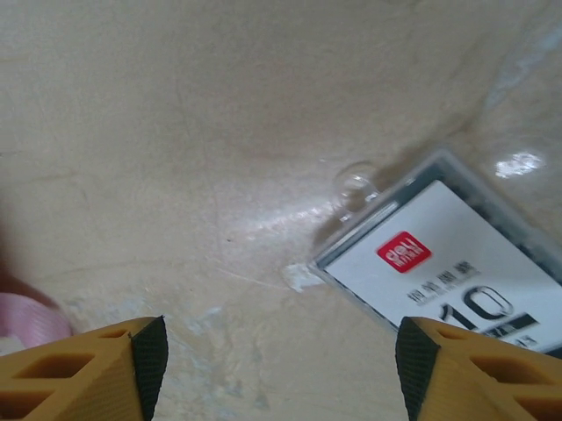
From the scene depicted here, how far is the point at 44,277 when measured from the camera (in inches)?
7.06

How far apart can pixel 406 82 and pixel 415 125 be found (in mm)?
12

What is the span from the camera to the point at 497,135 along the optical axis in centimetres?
8.8

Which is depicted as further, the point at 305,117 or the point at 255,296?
the point at 255,296

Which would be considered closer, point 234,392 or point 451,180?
point 451,180

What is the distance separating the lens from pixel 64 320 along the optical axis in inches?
7.71

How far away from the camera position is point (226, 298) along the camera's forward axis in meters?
0.150

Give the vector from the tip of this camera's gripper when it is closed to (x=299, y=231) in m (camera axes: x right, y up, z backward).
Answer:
(0.005, 0.028, -0.027)

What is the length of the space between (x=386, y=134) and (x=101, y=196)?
0.111m

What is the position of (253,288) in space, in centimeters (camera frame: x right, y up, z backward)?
(-1.2, -3.2, -14.2)

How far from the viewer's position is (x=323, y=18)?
0.084 m

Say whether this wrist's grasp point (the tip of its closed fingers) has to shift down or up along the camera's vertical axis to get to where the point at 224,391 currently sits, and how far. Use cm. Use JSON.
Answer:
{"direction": "down", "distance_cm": 6.7}

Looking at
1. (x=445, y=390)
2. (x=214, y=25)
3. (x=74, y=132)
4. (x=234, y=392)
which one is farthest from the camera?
(x=234, y=392)

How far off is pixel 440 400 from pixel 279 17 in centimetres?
9.6

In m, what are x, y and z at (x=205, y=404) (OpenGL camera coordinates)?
(-0.047, -0.119, -0.208)

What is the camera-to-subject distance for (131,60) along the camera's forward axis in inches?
4.05

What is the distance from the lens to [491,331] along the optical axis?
12.1 cm

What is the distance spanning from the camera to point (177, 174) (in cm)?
12.1

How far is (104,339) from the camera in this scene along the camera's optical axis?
2.99 inches

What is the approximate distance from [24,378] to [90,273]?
11.4cm

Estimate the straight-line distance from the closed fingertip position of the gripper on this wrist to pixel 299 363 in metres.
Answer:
0.077

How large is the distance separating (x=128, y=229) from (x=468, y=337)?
0.127m

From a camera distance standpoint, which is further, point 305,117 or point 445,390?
point 305,117

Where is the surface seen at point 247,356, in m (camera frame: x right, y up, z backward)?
(-0.017, -0.072, -0.169)

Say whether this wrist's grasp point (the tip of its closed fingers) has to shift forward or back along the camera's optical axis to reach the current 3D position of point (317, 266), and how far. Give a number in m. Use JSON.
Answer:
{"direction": "forward", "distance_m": 0.033}

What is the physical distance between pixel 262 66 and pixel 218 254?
7.5 centimetres

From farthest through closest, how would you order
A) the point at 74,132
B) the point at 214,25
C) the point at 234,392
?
the point at 234,392, the point at 74,132, the point at 214,25
